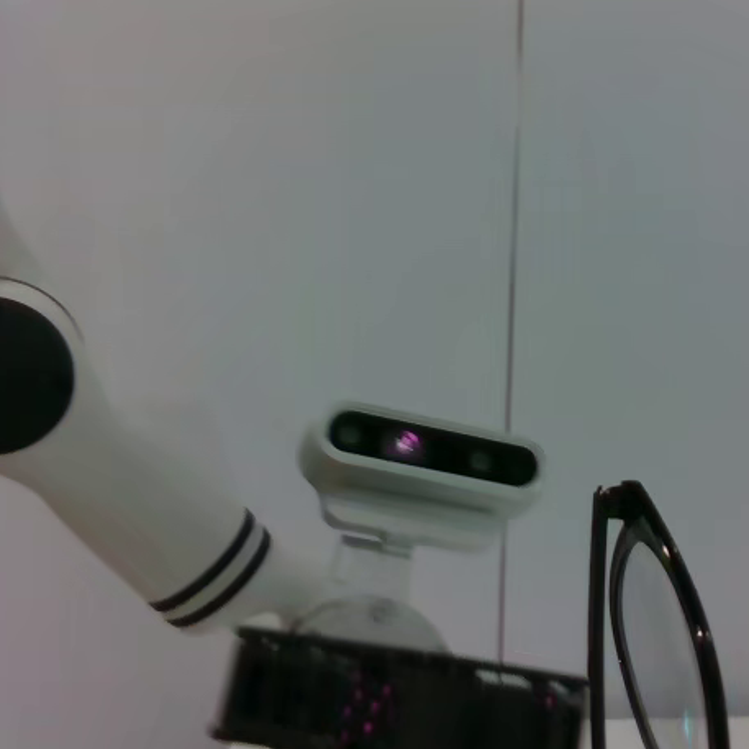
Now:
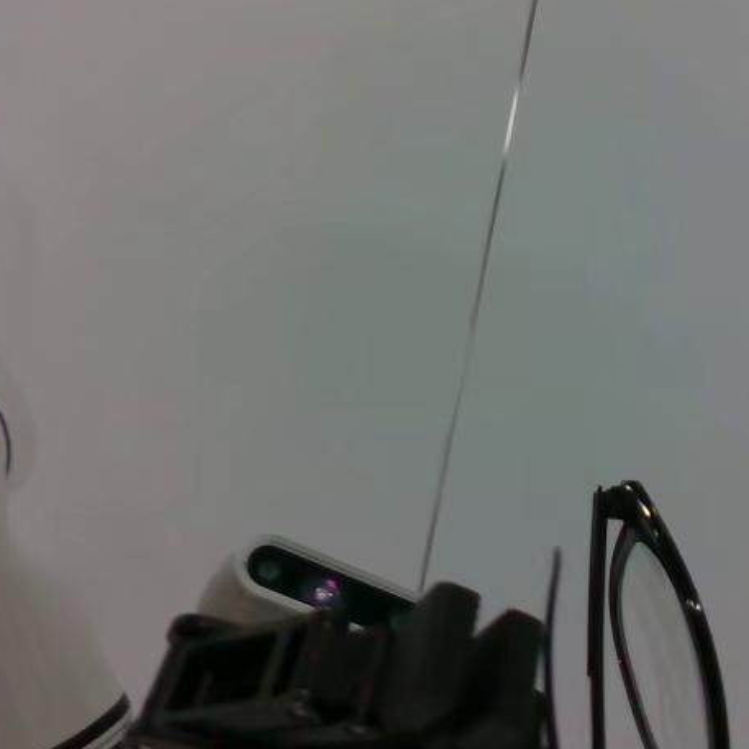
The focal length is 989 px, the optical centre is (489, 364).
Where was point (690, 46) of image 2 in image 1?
out of view
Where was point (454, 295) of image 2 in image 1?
[503, 58]
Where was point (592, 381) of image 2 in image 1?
[659, 124]
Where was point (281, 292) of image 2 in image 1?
[326, 88]
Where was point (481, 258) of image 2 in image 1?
[524, 11]
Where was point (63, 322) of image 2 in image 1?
[122, 157]
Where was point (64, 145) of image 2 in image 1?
out of view
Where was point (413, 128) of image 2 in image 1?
out of view
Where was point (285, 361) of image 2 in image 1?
[346, 159]
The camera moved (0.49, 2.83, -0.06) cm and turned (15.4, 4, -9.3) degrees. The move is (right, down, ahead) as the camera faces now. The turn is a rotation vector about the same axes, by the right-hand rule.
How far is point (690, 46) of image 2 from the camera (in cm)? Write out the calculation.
Match in image 1: out of view, so can't triangulate
Depth by eye ≈ 74.5 cm
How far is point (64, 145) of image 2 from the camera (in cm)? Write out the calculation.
Match in image 1: out of view, so can't triangulate
Depth by eye ≈ 67.9 cm
